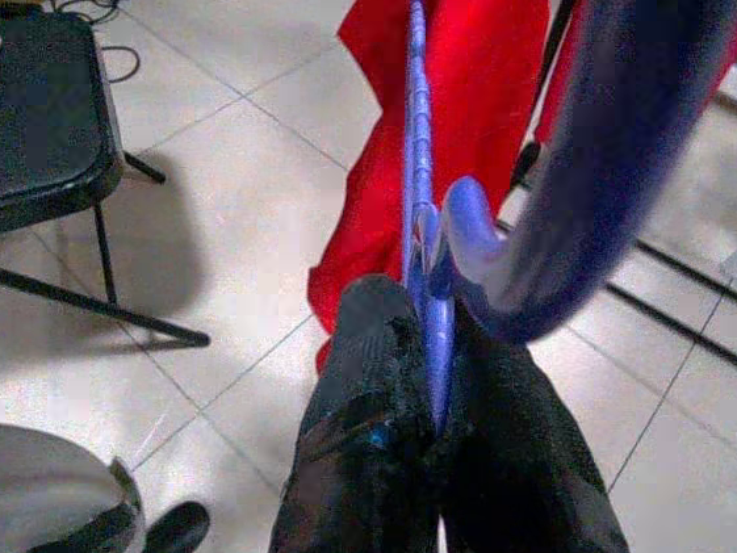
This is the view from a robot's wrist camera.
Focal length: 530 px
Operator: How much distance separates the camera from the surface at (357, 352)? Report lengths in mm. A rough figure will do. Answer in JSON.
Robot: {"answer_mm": 68}
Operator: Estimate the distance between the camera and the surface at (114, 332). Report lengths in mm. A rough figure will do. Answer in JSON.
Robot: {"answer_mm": 919}
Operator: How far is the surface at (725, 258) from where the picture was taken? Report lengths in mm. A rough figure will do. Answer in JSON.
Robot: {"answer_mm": 1090}
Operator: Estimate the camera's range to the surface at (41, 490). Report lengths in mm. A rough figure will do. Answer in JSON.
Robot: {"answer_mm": 389}
